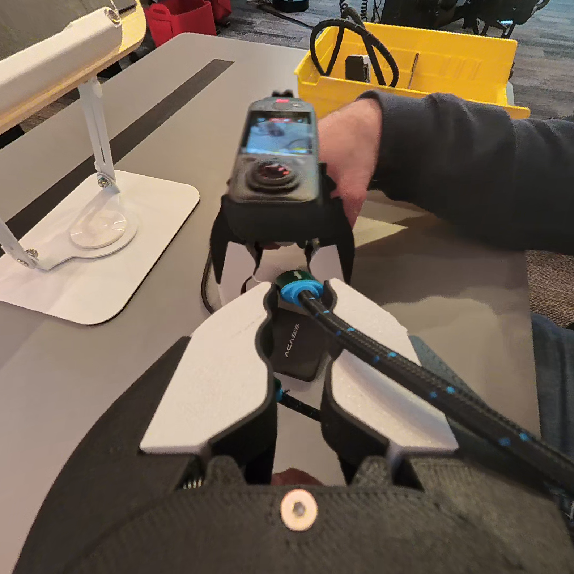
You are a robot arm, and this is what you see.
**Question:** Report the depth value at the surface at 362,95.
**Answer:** 26.2 cm.

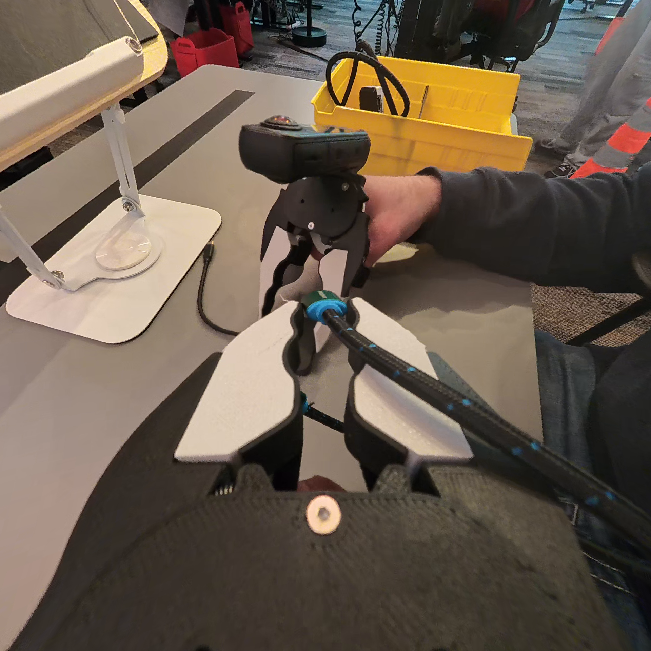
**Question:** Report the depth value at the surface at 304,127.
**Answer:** 17.4 cm.

